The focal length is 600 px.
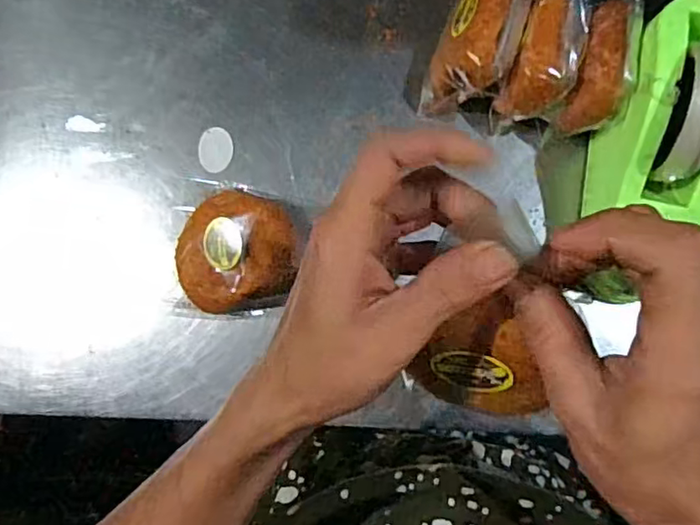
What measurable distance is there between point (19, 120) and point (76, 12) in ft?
0.360

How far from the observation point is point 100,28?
523 mm

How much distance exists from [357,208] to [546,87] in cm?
26.1

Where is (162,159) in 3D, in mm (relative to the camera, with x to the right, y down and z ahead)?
(-160, -89, 506)

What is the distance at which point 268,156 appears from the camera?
1.666ft

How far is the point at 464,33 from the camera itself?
43.4 cm

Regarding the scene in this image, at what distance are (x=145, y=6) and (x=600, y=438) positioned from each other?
0.503m

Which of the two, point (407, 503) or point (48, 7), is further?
point (48, 7)

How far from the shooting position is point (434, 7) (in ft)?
1.696

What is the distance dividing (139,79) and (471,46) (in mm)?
286

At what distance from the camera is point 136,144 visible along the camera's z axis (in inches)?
20.06

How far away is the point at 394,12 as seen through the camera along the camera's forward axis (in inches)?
20.57

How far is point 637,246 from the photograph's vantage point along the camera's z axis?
192 millimetres

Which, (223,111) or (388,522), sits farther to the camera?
(223,111)

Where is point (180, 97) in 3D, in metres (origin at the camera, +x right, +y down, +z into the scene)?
(-0.148, -0.144, 0.514)

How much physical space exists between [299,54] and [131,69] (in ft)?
0.483

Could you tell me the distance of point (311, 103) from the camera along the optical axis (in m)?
0.511

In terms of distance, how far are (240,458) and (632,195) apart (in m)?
0.309

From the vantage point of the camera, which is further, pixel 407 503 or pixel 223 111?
pixel 223 111

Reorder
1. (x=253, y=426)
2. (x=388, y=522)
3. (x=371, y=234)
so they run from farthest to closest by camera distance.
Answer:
(x=388, y=522), (x=253, y=426), (x=371, y=234)

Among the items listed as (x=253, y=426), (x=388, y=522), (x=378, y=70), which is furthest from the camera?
(x=378, y=70)

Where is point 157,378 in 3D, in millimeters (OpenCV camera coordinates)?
(-164, 97, 510)

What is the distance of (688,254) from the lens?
7.28 inches
